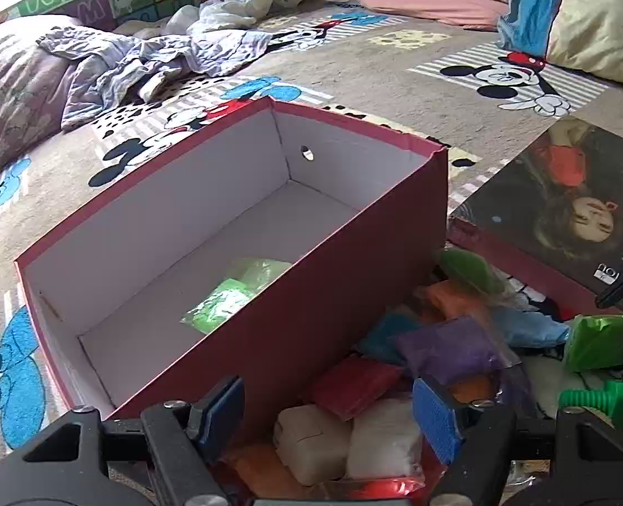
### What's the z-distance of the spot at (274,322) from the camera? Measure in m.
0.206 metres

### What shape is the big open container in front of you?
It is rectangular, with straight sides and an open top.

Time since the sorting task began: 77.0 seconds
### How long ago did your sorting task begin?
Your sorting task began 77.0 seconds ago.

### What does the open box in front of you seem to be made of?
It seems to be made of cardboard.

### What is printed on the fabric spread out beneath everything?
It has cartoon mouse characters along with striped and spotted patches.

